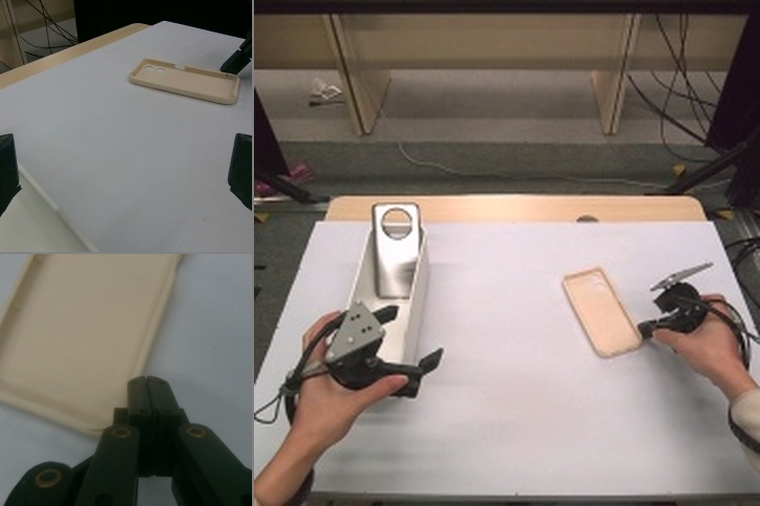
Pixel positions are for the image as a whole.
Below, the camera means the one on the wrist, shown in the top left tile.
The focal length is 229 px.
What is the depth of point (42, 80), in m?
0.410
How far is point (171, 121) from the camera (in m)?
0.315
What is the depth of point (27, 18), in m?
1.569
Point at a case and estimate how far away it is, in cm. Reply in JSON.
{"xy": [184, 79], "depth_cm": 38.9}
